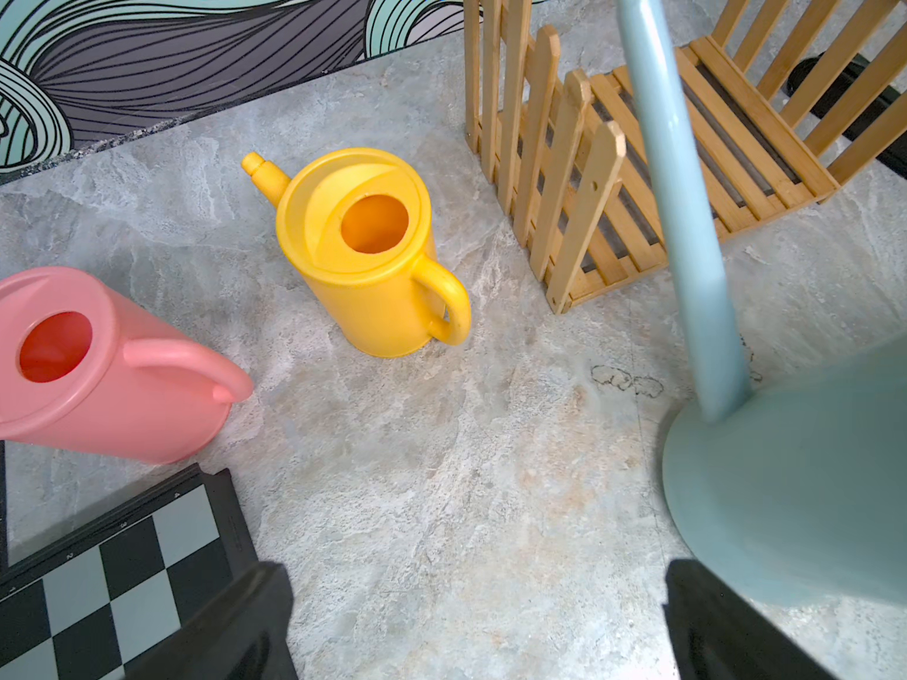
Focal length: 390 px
The way the pink container at column 52, row 366 must go, vertically in the frame, to land at the yellow container at column 355, row 203 is up.
Direction to move the gripper sideways, away from the yellow container at column 355, row 203: right.
If the robot picked up the pink container at column 52, row 366, it would carry it to the yellow container at column 355, row 203 by moving it to the right in the frame.
